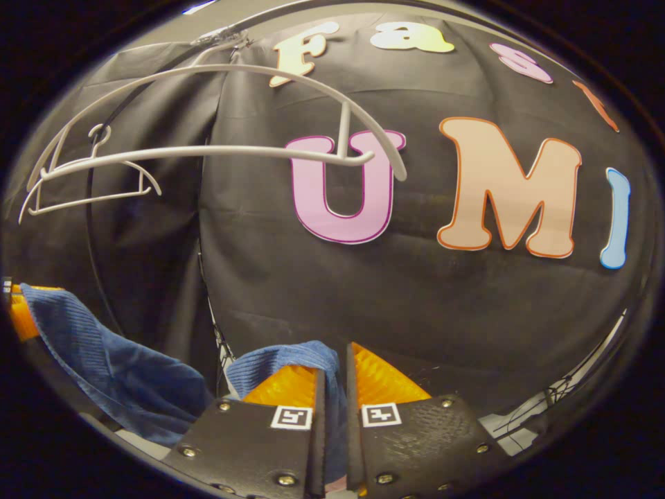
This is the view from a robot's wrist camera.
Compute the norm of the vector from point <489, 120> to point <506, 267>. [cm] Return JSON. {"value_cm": 33.1}
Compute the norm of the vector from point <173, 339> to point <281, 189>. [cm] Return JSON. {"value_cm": 65.2}
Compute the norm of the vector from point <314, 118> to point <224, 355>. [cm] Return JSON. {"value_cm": 97.6}
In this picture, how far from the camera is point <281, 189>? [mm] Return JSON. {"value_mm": 514}
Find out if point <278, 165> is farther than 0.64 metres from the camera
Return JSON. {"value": false}
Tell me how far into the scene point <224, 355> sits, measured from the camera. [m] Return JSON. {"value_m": 0.720}
